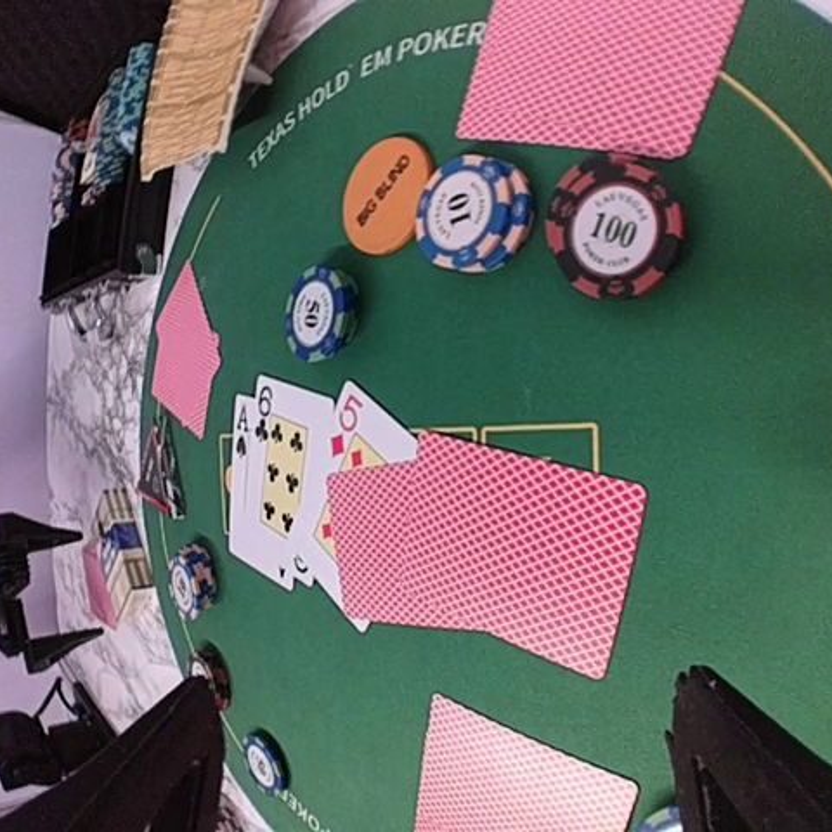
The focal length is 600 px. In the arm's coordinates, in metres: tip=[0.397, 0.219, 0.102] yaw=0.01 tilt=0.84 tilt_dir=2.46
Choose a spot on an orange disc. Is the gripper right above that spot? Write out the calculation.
Orange disc: at (385, 182)
Going straight down, the gripper lands at: (646, 597)
Error right in the picture ≈ -0.100 m
Error up in the picture ≈ 0.148 m
Picture right, in the arm's axes = (cos(yaw), sin(yaw)) = (cos(0.01), sin(0.01)) = (1.000, 0.010)
Picture up, in the arm's axes = (-sin(yaw), cos(yaw)) = (-0.010, 1.000)
Move = error right · picture right + error up · picture up = -0.100 · (1.000, 0.010) + 0.148 · (-0.010, 1.000) = (-0.101, 0.147) m
New position = tip + move = (0.397, 0.219) + (-0.101, 0.147) = (0.296, 0.366) m
Length of the move = √((-0.101)² + 0.147²) = 0.178 m
Lined up (within 0.02 m)? 0.178 ≥ 0.02, so no
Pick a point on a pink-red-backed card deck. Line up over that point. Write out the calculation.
Pink-red-backed card deck: at (574, 73)
Going straight down, the gripper lands at: (646, 597)
Error right in the picture ≈ -0.014 m
Error up in the picture ≈ 0.166 m
Picture right, in the arm's axes = (cos(yaw), sin(yaw)) = (cos(0.01), sin(0.01)) = (1.000, 0.010)
Picture up, in the arm's axes = (-sin(yaw), cos(yaw)) = (-0.010, 1.000)
Move = error right · picture right + error up · picture up = -0.014 · (1.000, 0.010) + 0.166 · (-0.010, 1.000) = (-0.016, 0.166) m
New position = tip + move = (0.397, 0.219) + (-0.016, 0.166) = (0.381, 0.385) m
Length of the move = √((-0.016)² + 0.166²) = 0.167 m
Lined up before moving (within 0.02 m)? 0.167 ≥ 0.02, so no
